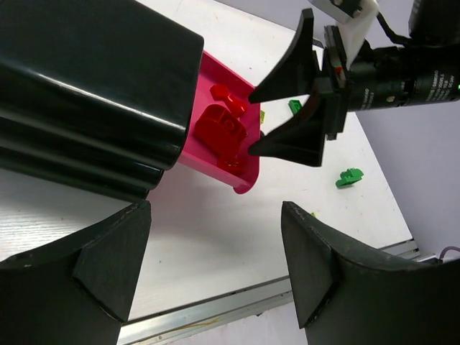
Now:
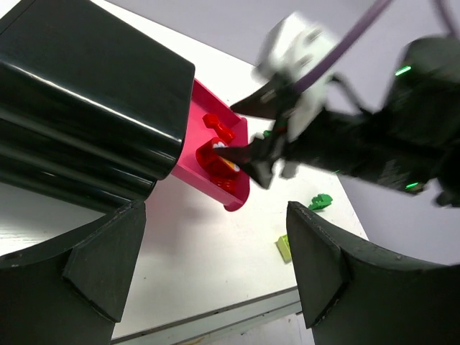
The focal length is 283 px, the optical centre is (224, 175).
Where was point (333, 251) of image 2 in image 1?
on the gripper
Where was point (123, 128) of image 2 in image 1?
[122, 119]
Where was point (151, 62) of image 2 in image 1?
[153, 41]
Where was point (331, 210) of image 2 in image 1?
[361, 185]
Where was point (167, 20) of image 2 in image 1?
out of view
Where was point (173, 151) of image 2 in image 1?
[177, 140]
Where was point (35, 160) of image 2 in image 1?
[41, 153]
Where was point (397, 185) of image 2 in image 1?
moved
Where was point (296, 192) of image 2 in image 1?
[322, 166]
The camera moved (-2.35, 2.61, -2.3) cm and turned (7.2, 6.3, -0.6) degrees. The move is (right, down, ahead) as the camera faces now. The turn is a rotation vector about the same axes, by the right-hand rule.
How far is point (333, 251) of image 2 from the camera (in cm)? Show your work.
Same point in image 1: it moves with the camera, so can't triangulate
Depth by eye ≈ 8.2 cm
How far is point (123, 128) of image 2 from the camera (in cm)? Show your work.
Same point in image 1: (122, 119)
Lens distortion: small
Without the rotation = (122, 119) rotated by (-7.2, -6.3, 0.6) degrees = (88, 152)
Shift in x = 88 - 123 = -35 px
Pixels from centre = 88 - 224 = -136 px
Depth = (focal length · move right - pixels from centre · move ahead) / shift = (283 · (-2.35) - (-136) · (-2.3)) / (-35) = (-665.05 - 312.8) / (-35) = -977.85 / (-35) = 27.9 cm
